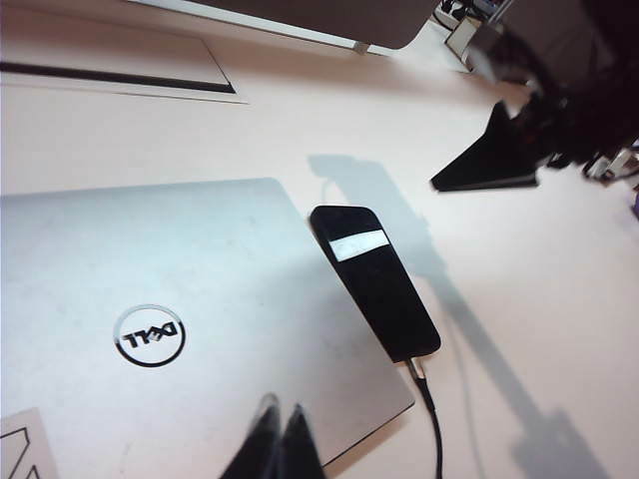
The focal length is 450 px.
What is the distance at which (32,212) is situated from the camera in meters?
0.28

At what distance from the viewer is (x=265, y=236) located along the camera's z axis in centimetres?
36.8

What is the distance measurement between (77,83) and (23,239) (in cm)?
18.9

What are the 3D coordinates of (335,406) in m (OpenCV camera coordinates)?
(0.005, 0.111, 0.303)

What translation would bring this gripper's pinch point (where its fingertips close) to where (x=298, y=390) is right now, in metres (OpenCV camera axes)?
(-0.010, 0.060, 0.202)

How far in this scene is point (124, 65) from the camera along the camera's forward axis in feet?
1.44

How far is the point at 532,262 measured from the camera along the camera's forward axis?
622mm

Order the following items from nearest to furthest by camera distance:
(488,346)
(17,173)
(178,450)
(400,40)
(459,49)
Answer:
(178,450) < (17,173) < (488,346) < (400,40) < (459,49)

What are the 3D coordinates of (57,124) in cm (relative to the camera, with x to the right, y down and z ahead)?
(-21.1, -9.1, 35.5)

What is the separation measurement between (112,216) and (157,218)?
0.096ft

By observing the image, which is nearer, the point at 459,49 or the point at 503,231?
the point at 503,231

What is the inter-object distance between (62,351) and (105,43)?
333 mm

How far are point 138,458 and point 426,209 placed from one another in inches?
16.94

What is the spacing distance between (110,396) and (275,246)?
0.540 ft

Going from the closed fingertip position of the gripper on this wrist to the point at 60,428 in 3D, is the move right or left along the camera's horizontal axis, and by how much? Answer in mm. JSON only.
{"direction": "left", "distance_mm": 120}

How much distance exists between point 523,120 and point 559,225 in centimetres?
50.4

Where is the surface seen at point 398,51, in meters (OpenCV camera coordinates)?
(0.138, -0.369, 0.885)

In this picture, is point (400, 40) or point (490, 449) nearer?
point (490, 449)

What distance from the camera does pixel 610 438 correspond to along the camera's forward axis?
1.522ft

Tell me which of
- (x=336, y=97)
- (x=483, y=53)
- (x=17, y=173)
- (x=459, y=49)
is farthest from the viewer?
(x=459, y=49)

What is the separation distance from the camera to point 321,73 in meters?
0.65

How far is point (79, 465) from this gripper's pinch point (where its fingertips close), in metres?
0.17

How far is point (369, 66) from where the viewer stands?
2.501 feet

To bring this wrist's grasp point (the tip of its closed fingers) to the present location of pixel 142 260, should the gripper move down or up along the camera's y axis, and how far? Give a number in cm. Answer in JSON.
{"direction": "up", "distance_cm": 2.5}

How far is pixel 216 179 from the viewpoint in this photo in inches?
16.05

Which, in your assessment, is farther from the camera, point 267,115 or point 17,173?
point 267,115

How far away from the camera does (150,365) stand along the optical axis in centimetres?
25.9
